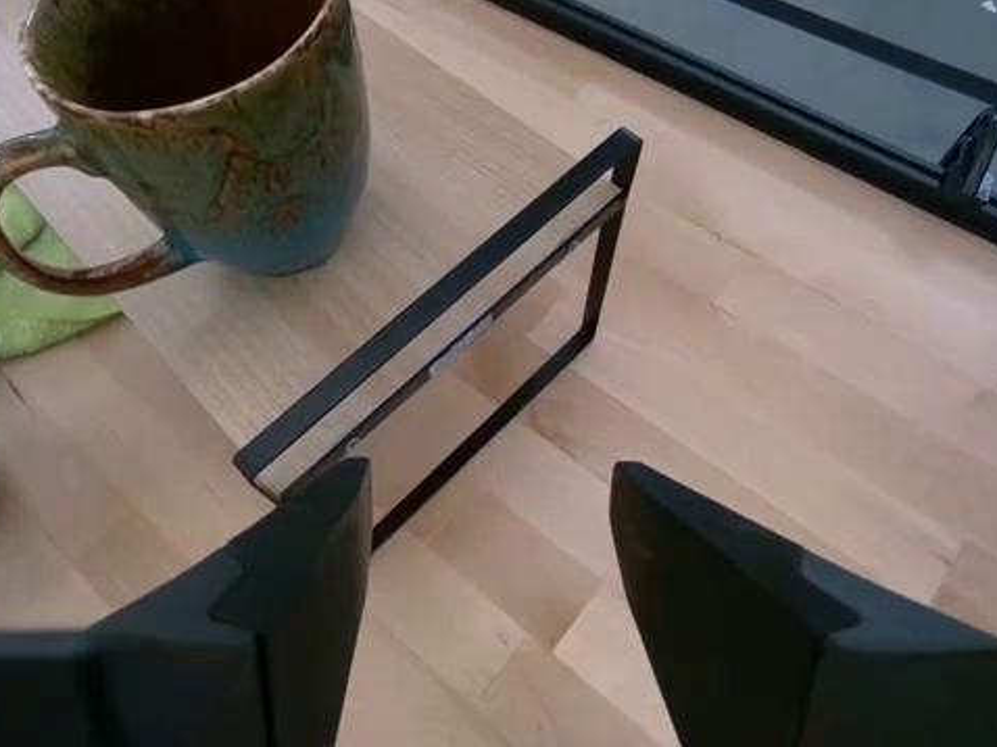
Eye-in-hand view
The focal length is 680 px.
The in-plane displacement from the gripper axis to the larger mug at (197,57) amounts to 102 mm to the left and 77 mm up.
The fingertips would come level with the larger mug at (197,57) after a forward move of 182 mm.
